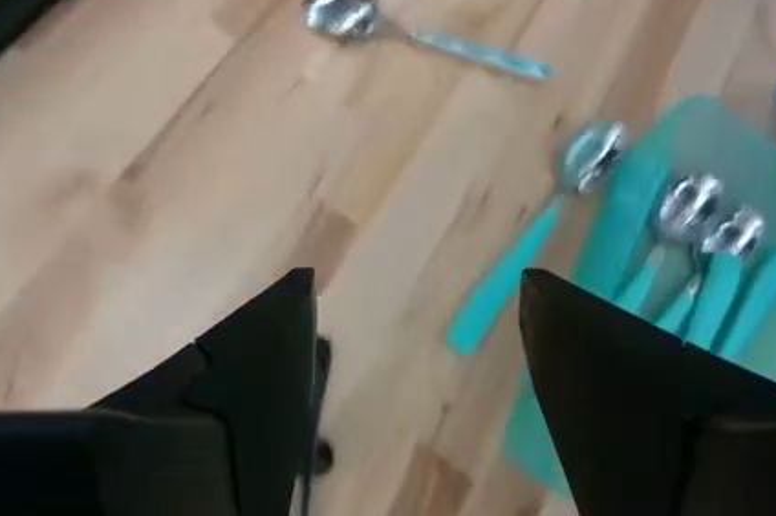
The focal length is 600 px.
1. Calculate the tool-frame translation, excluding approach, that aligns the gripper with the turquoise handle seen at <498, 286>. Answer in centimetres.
7.0 centimetres right, 12.1 centimetres down.
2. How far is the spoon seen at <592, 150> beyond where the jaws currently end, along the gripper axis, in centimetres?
28.5 centimetres.
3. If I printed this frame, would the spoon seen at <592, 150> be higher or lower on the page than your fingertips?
Higher.
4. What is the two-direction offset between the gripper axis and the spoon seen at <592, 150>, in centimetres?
14.0 centimetres right, 5.3 centimetres down.
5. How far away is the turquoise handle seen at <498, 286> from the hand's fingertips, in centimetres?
26.3 centimetres.
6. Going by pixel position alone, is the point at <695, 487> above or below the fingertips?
Below.
